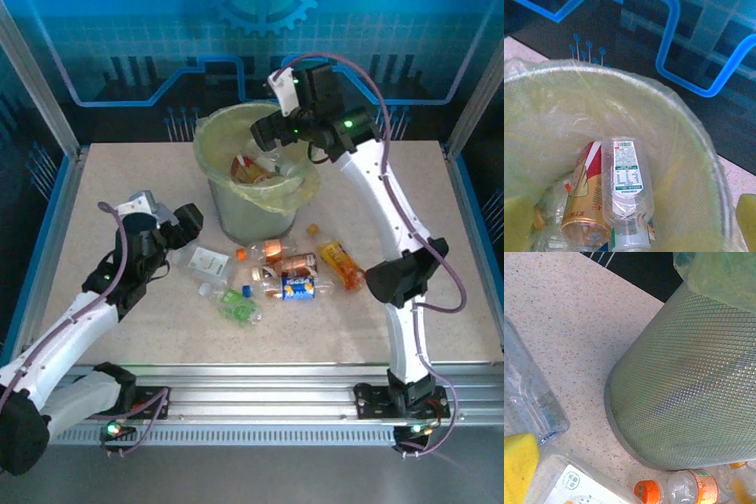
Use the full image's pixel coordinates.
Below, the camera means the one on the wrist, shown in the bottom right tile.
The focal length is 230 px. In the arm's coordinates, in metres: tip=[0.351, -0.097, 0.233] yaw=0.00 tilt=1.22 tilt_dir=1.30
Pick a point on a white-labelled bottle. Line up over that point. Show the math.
White-labelled bottle: pixel (577, 484)
Going straight down, the gripper lands at: (537, 494)
Error right in the image ≈ 0.033 m
Error up in the image ≈ 0.012 m
Image right, in the arm's axes = (cos(yaw), sin(yaw)) = (cos(0.00), sin(0.00)) = (1.000, 0.000)
Image up, in the arm's axes = (-sin(yaw), cos(yaw)) = (0.000, 1.000)
Move = error right · image right + error up · image up = 0.033 · (1.000, 0.000) + 0.012 · (0.000, 1.000) = (0.033, 0.012) m
New position = tip + move = (0.351, -0.097) + (0.033, 0.012) = (0.384, -0.085) m
Length of the move = √(0.033² + 0.012²) = 0.035 m
Lined up to begin with (within 0.02 m)? 0.035 ≥ 0.02, so no
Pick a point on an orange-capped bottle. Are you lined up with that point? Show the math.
Orange-capped bottle: pixel (686, 488)
Going straight down, the gripper lands at: (537, 494)
Error right in the image ≈ 0.175 m
Error up in the image ≈ 0.022 m
Image right, in the arm's axes = (cos(yaw), sin(yaw)) = (cos(0.00), sin(0.00)) = (1.000, 0.000)
Image up, in the arm's axes = (-sin(yaw), cos(yaw)) = (0.000, 1.000)
Move = error right · image right + error up · image up = 0.175 · (1.000, 0.000) + 0.022 · (0.000, 1.000) = (0.175, 0.022) m
New position = tip + move = (0.351, -0.097) + (0.175, 0.022) = (0.526, -0.075) m
Length of the move = √(0.175² + 0.022²) = 0.176 m
Lined up (within 0.02 m)? 0.176 ≥ 0.02, so no
